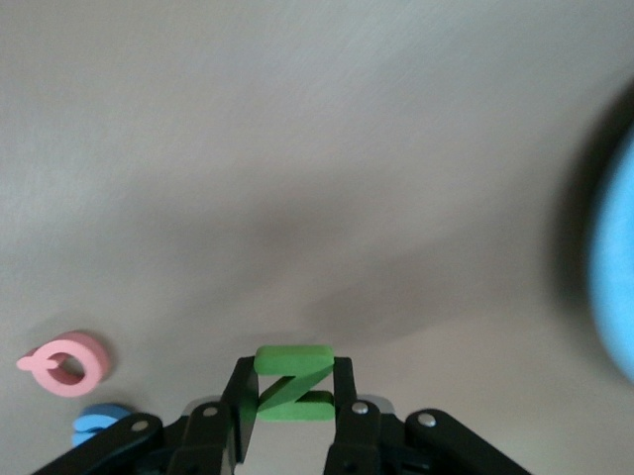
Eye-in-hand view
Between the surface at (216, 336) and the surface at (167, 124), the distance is 4.1 inches.
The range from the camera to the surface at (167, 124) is 6.4 inches.
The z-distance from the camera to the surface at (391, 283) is 7.4 inches.
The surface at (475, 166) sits 6.8 inches from the camera.
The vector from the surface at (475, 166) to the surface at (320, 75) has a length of 3.1 inches.
